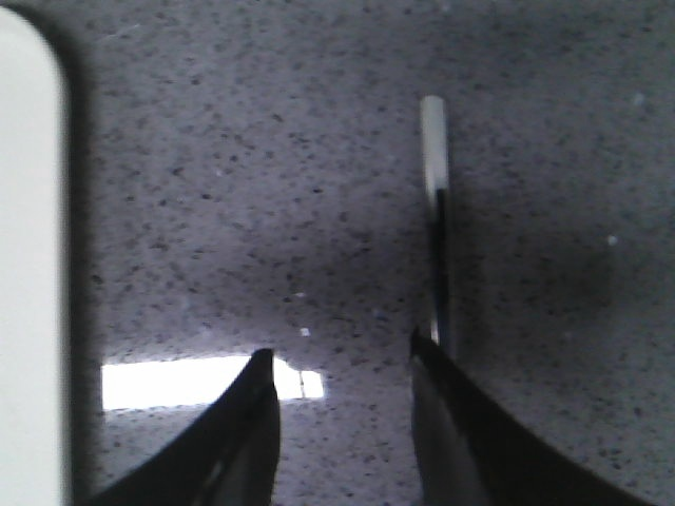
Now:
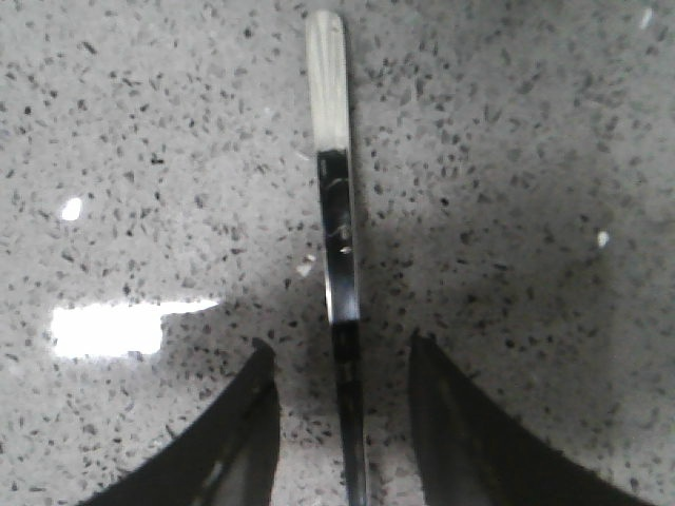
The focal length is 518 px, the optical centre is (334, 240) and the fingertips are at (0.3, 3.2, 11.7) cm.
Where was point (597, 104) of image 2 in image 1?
[608, 153]
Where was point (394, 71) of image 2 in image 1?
[476, 131]
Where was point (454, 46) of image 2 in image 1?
[515, 116]
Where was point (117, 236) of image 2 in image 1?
[286, 240]
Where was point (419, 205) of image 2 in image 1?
[490, 218]
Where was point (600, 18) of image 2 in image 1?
[609, 99]
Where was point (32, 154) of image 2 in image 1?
[235, 186]
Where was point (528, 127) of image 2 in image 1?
[563, 167]
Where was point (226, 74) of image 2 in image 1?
[365, 134]
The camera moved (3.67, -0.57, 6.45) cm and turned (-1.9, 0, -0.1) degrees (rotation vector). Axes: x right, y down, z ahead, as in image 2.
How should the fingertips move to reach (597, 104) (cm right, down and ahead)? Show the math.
Same point in image 1: (608, 153)
Lens distortion: small
With the camera's turn undone = (608, 153) rotated by (1.9, 0, 0.1) degrees = (610, 136)
Shift in y = 136 - 104 = 32 px
Pixels from centre = 136 - 240 = -104 px
Depth = (focal length * move down - pixels from centre * move ahead) / shift = (518 * (-0.57) - (-104) * 6.45) / 32 = (-295.26 - (-670.8)) / 32 = 375.54 / 32 = 11.7 cm
Right of the camera = (x - centre x) * depth / focal length = (597 - 334) * 11.7 / 518 = 5.9 cm
Down from the camera = (y - centre y) * depth / focal length = (104 - 240) * 11.7 / 518 = -3.1 cm
From the fingertips = (right, down, depth) - fingertips = (5.9, -3.1, 11.7) - (0.3, 3.2, 11.7) = (5.6, -6.3, 0.0) cm
Would closing now pinch that exact spot? no
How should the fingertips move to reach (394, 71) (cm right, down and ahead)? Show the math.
Same point in image 1: (476, 131)
Lens distortion: small
With the camera's turn undone = (476, 131) rotated by (1.9, 0, 0.1) degrees = (477, 113)
Shift in x = 477 - 394 = 83 px
Pixels from centre = 477 - 334 = 143 px
Depth = (focal length * move right - pixels from centre * move ahead) / shift = (518 * 3.67 - 143 * 6.45) / 83 = (1901.06 - 922.35) / 83 = 978.71 / 83 = 11.8 cm
Right of the camera = (x - centre x) * depth / focal length = (394 - 334) * 11.8 / 518 = 1.4 cm
Down from the camera = (y - centre y) * depth / focal length = (71 - 240) * 11.8 / 518 = -3.8 cm
From the fingertips = (right, down, depth) - fingertips = (1.4, -3.8, 11.8) - (0.3, 3.2, 11.7) = (1.1, -7.0, 0.1) cm
Would closing now pinch that exact spot? no
